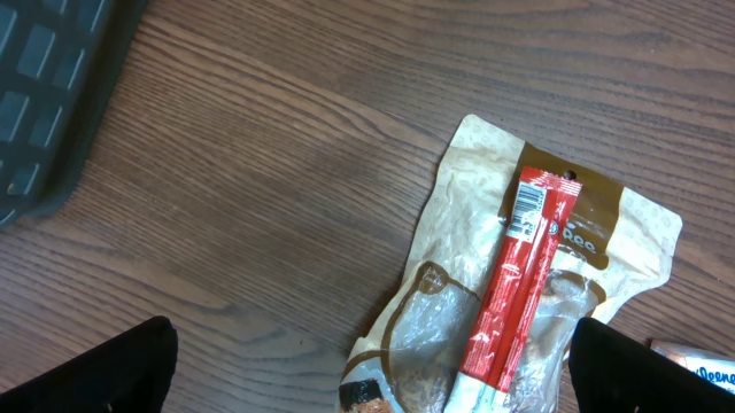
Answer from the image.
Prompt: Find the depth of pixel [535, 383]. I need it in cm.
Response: approx. 21.6cm

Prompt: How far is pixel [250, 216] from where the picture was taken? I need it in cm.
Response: approx. 25.9cm

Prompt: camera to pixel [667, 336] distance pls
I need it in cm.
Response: approx. 24.2cm

